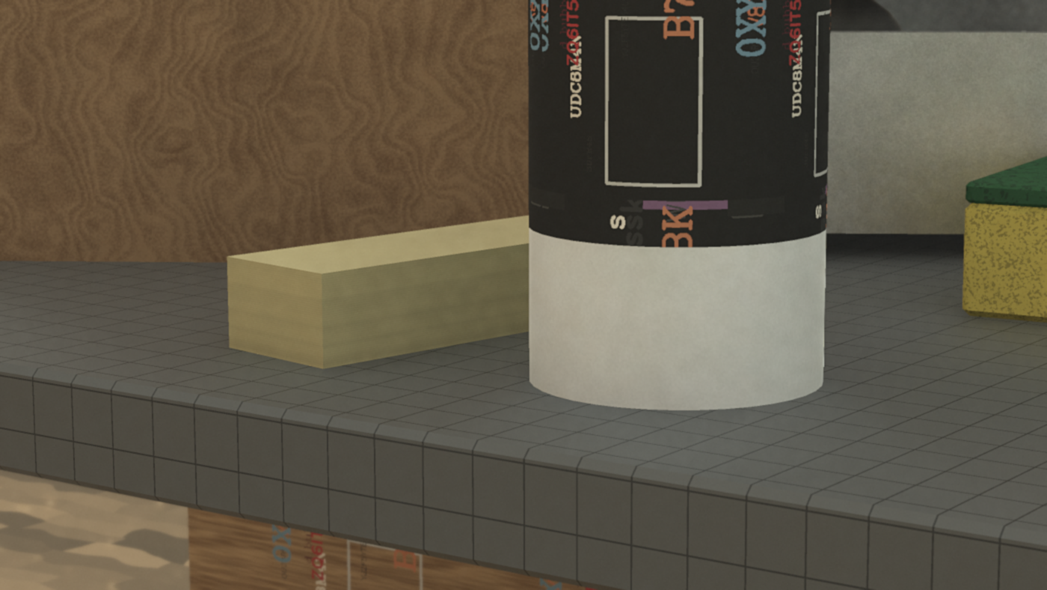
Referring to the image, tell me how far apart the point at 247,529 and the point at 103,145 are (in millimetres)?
1085

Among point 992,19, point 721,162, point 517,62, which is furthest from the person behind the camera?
point 992,19

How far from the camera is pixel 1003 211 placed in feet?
2.27

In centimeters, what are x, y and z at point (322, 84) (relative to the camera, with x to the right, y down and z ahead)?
(-6.7, -7.0, 79.4)

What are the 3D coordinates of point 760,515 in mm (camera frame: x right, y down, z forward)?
(50, 47, 505)

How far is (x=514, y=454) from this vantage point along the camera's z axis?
541mm

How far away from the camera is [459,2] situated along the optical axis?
786 millimetres

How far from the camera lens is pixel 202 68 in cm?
79.5

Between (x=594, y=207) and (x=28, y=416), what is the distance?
0.552 ft

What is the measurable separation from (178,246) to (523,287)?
17.5 centimetres

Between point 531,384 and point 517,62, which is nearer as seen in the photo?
point 531,384

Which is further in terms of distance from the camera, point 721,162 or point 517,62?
point 517,62

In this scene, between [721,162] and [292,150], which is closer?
[721,162]

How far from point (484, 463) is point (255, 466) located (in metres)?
0.07

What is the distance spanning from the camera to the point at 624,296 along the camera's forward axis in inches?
22.73

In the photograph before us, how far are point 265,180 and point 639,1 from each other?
0.27 metres

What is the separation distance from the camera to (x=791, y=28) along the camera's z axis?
1.880 feet

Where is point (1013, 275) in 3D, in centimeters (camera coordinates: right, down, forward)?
(14.3, -0.6, 69.3)

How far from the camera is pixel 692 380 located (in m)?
0.58

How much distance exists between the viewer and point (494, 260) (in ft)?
2.19

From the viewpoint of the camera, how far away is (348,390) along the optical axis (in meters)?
0.60

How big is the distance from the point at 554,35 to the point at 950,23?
0.70m

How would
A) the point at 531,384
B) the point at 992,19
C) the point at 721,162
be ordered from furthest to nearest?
the point at 992,19
the point at 531,384
the point at 721,162
